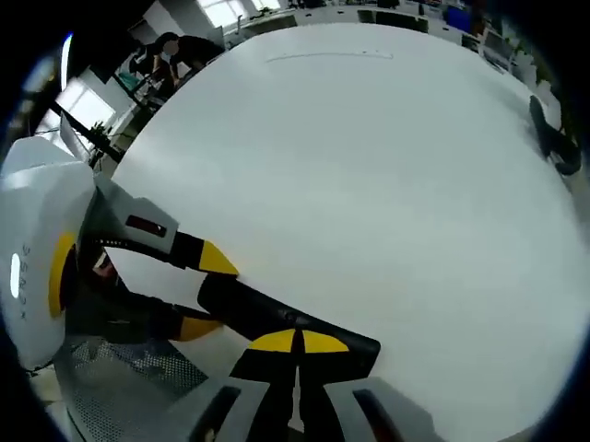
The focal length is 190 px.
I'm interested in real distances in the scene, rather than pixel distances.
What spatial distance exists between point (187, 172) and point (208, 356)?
0.791ft

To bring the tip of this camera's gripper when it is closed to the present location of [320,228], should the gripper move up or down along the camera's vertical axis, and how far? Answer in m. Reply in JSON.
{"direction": "up", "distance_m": 0.062}

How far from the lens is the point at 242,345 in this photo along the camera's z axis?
0.471 feet

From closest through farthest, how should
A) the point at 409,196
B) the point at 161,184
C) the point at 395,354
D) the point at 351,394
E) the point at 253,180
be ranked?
the point at 351,394, the point at 395,354, the point at 409,196, the point at 253,180, the point at 161,184

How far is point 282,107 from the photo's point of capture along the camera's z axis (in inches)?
9.10

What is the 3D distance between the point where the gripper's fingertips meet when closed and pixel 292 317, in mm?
17

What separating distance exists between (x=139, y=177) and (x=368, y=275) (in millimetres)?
455

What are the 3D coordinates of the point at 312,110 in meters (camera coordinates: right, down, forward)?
(0.021, -0.165, 0.213)

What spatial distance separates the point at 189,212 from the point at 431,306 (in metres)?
0.27

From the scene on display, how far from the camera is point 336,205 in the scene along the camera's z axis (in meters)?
0.16

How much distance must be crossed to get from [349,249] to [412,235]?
0.176 ft

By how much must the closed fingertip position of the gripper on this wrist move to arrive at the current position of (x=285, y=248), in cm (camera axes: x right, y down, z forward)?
(-2.1, -4.6, 3.5)

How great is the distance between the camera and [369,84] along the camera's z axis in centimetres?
20.9

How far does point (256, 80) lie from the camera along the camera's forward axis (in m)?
0.29

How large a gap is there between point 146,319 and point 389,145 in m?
0.26

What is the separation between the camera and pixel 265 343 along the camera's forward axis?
8.4cm

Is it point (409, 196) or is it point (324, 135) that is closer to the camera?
point (409, 196)

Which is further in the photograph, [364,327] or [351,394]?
[364,327]

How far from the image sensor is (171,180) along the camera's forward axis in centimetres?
25.0

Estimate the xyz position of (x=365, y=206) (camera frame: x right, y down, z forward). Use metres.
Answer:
(0.057, -0.026, 0.155)

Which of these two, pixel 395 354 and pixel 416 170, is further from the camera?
pixel 416 170

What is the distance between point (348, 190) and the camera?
0.16 metres

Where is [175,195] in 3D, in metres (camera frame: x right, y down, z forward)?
(-0.170, -0.059, 0.232)

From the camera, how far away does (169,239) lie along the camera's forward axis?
4.58 inches

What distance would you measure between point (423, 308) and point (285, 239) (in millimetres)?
126

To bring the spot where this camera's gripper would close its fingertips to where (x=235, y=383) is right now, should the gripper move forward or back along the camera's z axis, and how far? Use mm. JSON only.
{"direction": "back", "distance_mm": 77}

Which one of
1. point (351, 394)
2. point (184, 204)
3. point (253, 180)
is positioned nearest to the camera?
point (351, 394)
